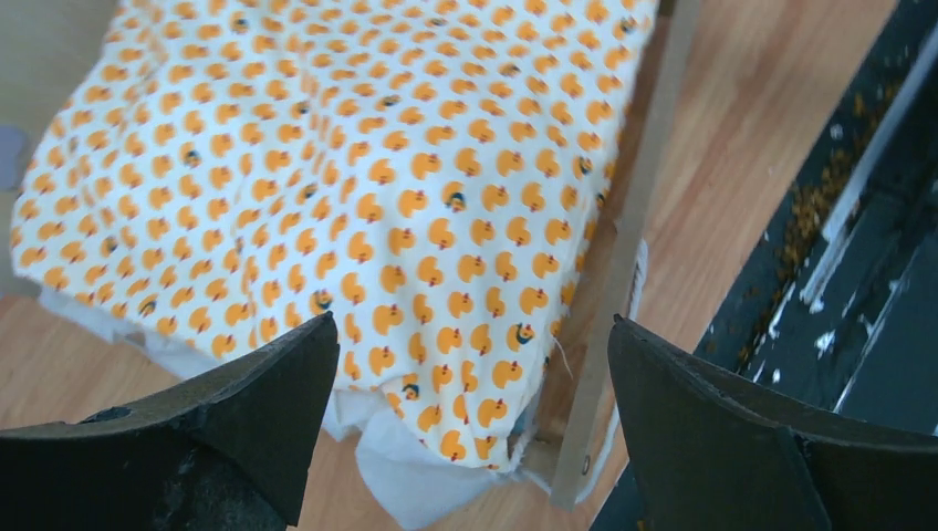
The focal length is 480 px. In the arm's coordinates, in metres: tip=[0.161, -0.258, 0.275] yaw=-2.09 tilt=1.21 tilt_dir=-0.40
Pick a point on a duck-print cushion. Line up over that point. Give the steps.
Duck-print cushion: pixel (314, 157)
Going straight down, the gripper lands at: (535, 366)
Error right in the image ~ -0.137 m
Error up in the image ~ 0.133 m
Image right, in the arm's axes = (cos(yaw), sin(yaw)) = (cos(-2.09), sin(-2.09)) = (-0.496, -0.868)
Image up, in the arm's axes = (-sin(yaw), cos(yaw)) = (0.868, -0.496)
Move = error right * image right + error up * image up = -0.137 * (-0.496, -0.868) + 0.133 * (0.868, -0.496) = (0.183, 0.053) m
Target = tip + move = (0.161, -0.258) + (0.183, 0.053) = (0.344, -0.205) m
Distance to move = sqrt(0.183**2 + 0.053**2) = 0.191 m
Lined up before the move (within 0.02 m)? 0.191 >= 0.02, so no
